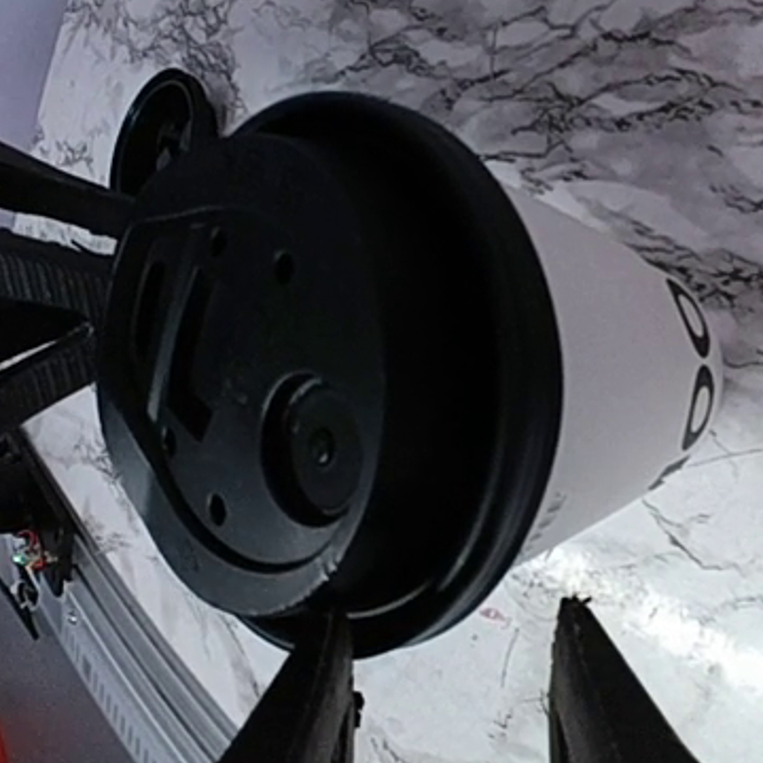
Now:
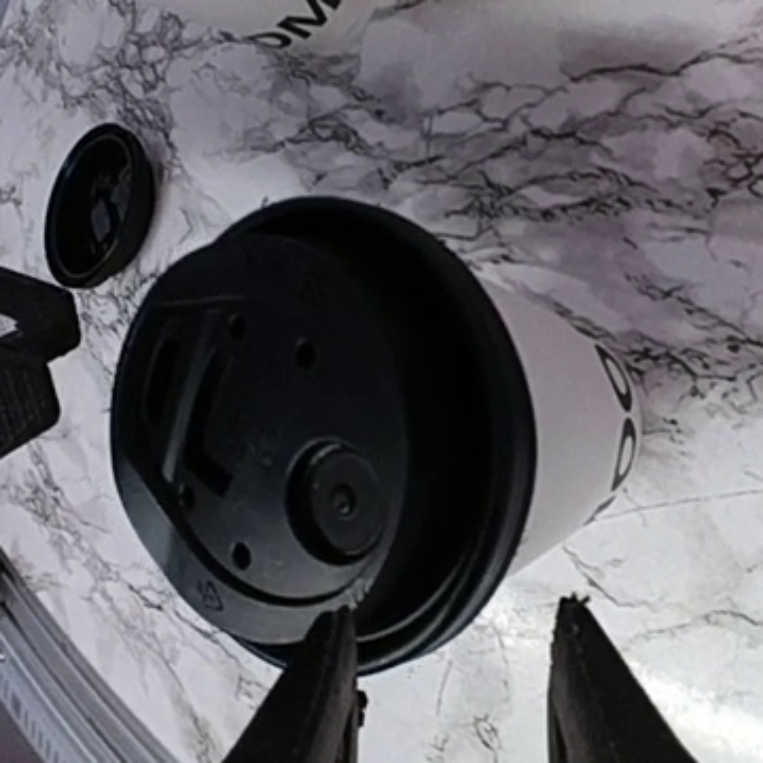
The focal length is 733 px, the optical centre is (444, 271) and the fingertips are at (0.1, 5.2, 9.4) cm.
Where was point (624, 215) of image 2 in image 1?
[707, 119]
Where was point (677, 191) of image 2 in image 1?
out of view
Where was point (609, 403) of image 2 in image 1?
[680, 349]
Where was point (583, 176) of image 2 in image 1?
[661, 80]
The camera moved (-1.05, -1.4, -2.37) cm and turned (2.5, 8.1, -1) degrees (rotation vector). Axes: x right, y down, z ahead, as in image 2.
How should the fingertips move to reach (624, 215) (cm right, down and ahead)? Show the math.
Same point in image 1: (707, 119)
Lens distortion: too large to triangulate
Estimated depth ≈ 21.7 cm
Right of the camera = (x − centre x) × depth ÷ focal length = (624 − 444) × 21.7 ÷ 733 = 5.3 cm
Down from the camera = (y − centre y) × depth ÷ focal length = (215 − 271) × 21.7 ÷ 733 = -1.7 cm
Offset = (right, down, depth) − fingertips = (5.3, -1.7, 21.7) − (0.1, 5.2, 9.4) = (5.2, -6.9, 12.3) cm
Between the fingers? no
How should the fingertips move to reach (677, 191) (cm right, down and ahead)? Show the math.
Same point in image 1: out of view, so can't triangulate
Estimated depth ≈ 20.9 cm
Right of the camera ≈ 6.9 cm
Down from the camera ≈ -2.4 cm
Offset = (right, down, depth) − fingertips = (6.9, -2.4, 20.9) − (0.1, 5.2, 9.4) = (6.8, -7.6, 11.5) cm
Between the fingers? no
